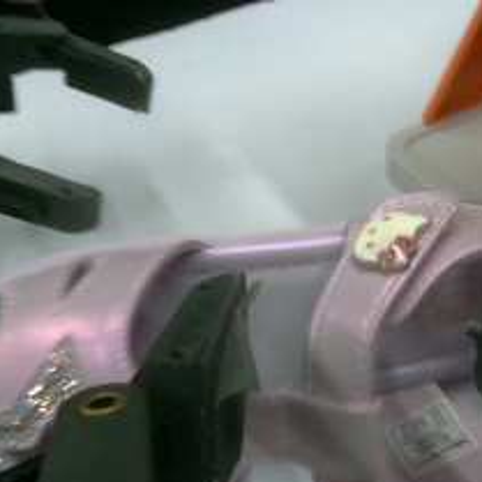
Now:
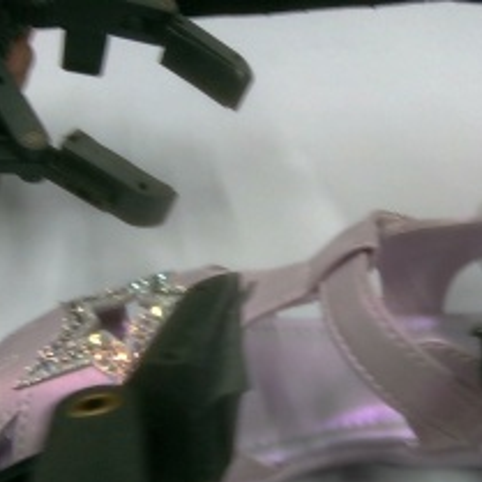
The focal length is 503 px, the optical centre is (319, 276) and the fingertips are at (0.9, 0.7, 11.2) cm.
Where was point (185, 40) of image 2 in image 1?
[81, 57]
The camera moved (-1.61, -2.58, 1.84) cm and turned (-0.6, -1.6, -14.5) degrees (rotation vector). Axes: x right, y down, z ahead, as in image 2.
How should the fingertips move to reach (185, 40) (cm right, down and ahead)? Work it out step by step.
Match in image 1: (81, 57)
Lens distortion: small
Corrected for the turn = (81, 57) rotated by (0.6, 1.6, 14.5) degrees = (159, 3)
Parallax in y = 3 − 40 = -37 px
Pixels from centre = 3 − 276 = -273 px
Depth = (focal length × move down − pixels from centre × move ahead) ÷ parallax = (503 × (-2.58) − (-273) × 1.84) ÷ (-37) = (-1297.74 − (-502.32)) ÷ (-37) = -795.42 ÷ (-37) = 21.5 cm
Right of the camera = (x − centre x) × depth ÷ focal length = (185 − 319) × 21.5 ÷ 503 = -5.7 cm
Down from the camera = (y − centre y) × depth ÷ focal length = (40 − 276) × 21.5 ÷ 503 = -10.1 cm
From the fingertips = (right, down, depth) − fingertips = (-5.7, -10.1, 21.5) − (0.9, 0.7, 11.2) = (-6.6, -10.8, 10.3) cm
Would closing now pinch that exact spot? no
